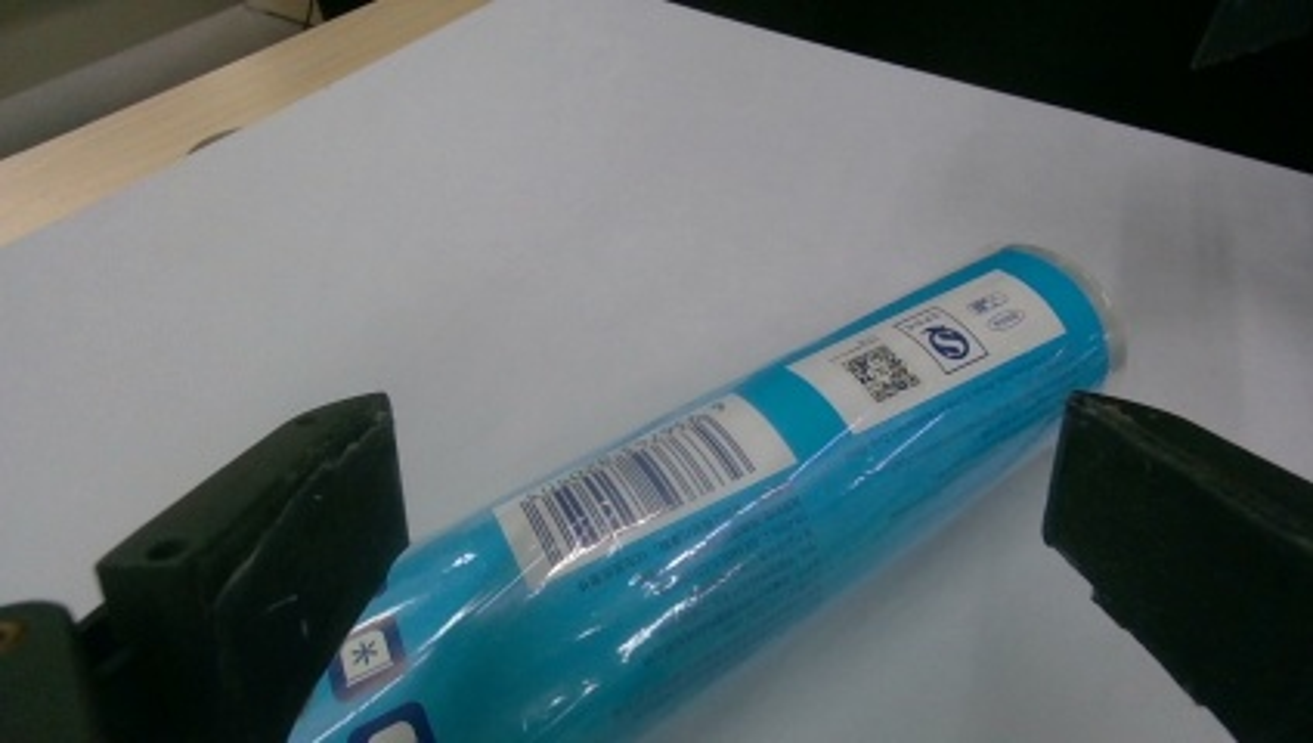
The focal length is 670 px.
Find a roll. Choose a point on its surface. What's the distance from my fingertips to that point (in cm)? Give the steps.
Where the fingertips would meet: pixel (714, 416), depth ≈ 11.4 cm
Roll: pixel (729, 512), depth ≈ 13.6 cm
Ahead = object depth - fingertip depth = 13.6 - 11.4 = 2.2 cm
Right of the fingertips ≈ 0.5 cm
Down from the fingertips ≈ 2.1 cm
Straight-line distance = √(ahead² + right² + down²) = √(2.2² + 0.5² + 2.1²) = 3.1 cm
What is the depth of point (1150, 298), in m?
0.270
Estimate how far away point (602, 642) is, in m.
0.123
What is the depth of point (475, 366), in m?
0.229
